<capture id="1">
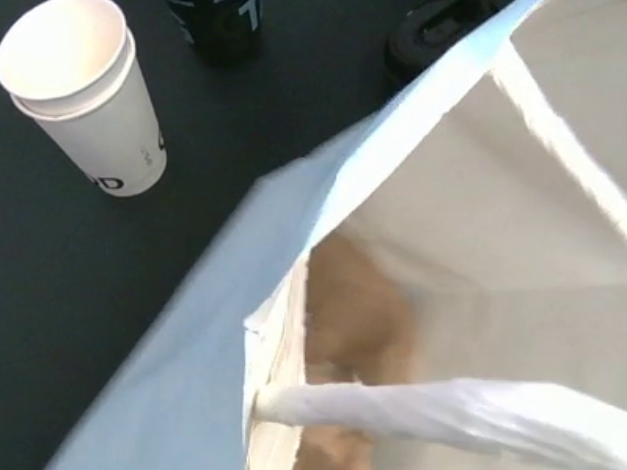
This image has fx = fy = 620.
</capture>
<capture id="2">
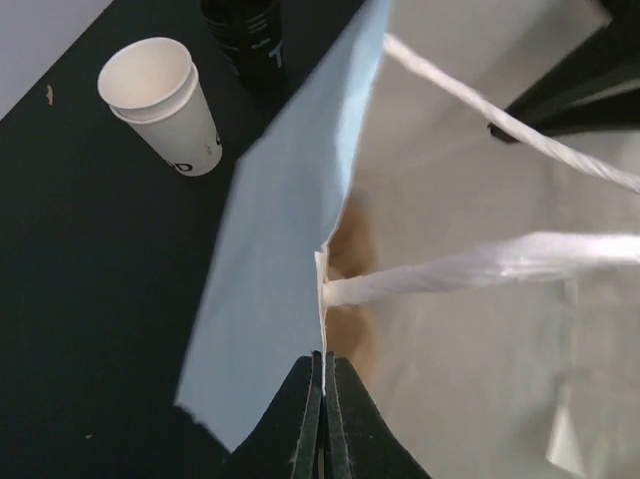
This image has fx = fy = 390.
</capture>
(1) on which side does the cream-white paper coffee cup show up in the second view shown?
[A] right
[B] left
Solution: B
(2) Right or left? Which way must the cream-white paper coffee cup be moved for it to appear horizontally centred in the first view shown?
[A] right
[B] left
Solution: A
